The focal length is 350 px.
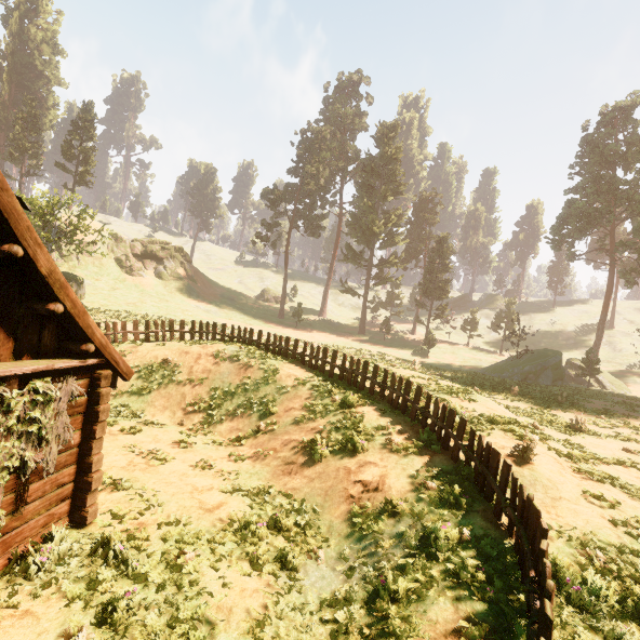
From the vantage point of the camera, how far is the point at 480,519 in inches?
300

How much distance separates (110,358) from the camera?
7531 mm

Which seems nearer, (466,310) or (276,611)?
(276,611)

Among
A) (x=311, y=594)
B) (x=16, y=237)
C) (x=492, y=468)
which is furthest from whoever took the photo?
(x=492, y=468)

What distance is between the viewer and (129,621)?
543 cm

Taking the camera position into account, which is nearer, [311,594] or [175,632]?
[175,632]

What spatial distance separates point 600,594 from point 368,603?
3.65 metres

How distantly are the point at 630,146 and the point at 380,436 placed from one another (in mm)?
44509

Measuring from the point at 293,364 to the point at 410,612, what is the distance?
1226 cm

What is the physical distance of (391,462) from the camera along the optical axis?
10174 mm

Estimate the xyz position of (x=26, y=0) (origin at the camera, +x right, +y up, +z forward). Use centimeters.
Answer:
(-5236, 5695, 5969)

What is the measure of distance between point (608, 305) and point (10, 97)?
319 ft

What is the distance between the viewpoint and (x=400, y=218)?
5045 cm

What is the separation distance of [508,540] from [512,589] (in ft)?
4.11

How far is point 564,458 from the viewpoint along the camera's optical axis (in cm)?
1114

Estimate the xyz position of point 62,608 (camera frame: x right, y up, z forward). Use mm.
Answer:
(-4142, -4615, 5458)

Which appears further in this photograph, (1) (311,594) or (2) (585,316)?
(2) (585,316)

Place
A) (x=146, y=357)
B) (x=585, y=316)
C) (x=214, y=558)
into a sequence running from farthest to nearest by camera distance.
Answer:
(x=585, y=316), (x=146, y=357), (x=214, y=558)

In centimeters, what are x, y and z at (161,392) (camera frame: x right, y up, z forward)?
(-740, -339, 1592)

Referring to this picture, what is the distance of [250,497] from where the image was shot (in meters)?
9.57

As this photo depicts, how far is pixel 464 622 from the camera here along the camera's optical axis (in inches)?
201

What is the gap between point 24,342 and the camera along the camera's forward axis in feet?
20.1

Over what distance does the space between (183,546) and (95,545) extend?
1.64 metres
